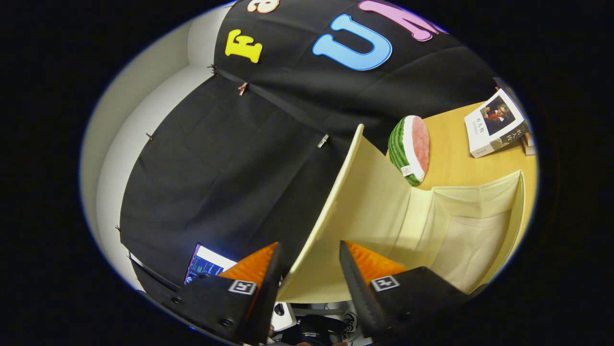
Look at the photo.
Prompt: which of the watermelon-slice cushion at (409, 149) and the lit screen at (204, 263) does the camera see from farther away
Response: the lit screen

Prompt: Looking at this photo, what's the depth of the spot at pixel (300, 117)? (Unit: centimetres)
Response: 97.4 cm

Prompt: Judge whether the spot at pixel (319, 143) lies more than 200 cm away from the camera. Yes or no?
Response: no

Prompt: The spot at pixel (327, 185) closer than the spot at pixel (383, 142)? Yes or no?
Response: no

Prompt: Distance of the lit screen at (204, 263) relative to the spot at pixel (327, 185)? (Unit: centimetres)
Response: 93.0 cm

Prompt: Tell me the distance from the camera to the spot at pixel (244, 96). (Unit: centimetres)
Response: 97.6 cm

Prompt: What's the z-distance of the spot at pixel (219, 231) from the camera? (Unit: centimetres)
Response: 83.0 cm

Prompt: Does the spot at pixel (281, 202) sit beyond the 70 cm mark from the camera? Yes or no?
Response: yes

